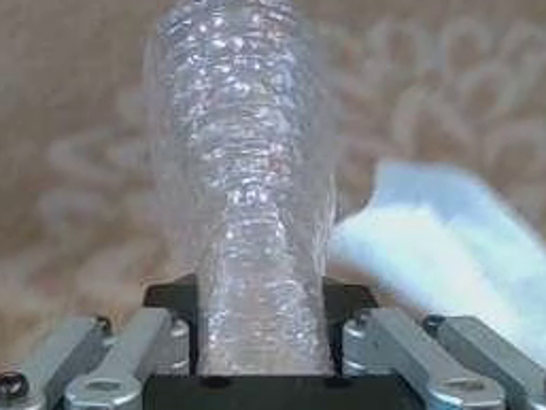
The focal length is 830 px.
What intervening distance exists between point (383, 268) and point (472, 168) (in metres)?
0.122

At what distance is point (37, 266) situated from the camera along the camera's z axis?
1.283 ft

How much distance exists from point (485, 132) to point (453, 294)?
5.99 inches

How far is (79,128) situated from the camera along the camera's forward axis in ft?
1.549

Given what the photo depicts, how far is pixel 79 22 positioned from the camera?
0.568 meters

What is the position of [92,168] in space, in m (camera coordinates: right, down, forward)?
(-0.098, -0.020, 0.445)

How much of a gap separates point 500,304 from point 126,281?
16.2 cm

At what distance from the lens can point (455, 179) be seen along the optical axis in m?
0.405

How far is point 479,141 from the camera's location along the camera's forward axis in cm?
45.7

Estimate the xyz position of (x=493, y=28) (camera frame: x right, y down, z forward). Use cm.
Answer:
(14.4, -11.6, 54.6)

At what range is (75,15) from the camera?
0.574 metres

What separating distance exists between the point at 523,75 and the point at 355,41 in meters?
0.106

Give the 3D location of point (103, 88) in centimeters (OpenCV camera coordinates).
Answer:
(-10.5, -7.2, 50.3)

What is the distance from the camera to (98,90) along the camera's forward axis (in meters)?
0.501

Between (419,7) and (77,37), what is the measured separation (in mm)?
236

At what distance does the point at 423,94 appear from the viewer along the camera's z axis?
1.614ft

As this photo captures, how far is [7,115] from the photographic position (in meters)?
0.483
